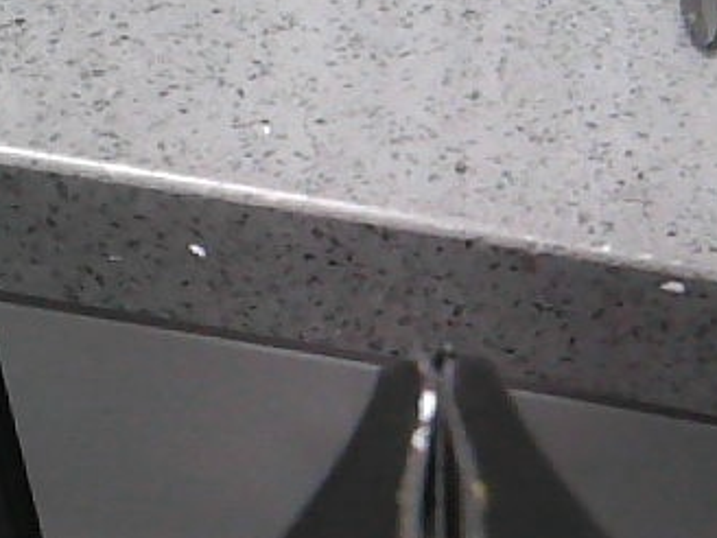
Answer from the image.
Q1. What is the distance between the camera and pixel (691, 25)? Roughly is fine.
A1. 26 cm or so.

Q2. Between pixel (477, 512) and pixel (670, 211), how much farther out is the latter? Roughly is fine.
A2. 13 cm farther.

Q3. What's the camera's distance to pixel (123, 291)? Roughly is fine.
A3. That's 23 cm.

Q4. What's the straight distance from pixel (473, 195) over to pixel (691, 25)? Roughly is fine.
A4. Roughly 9 cm in a straight line.

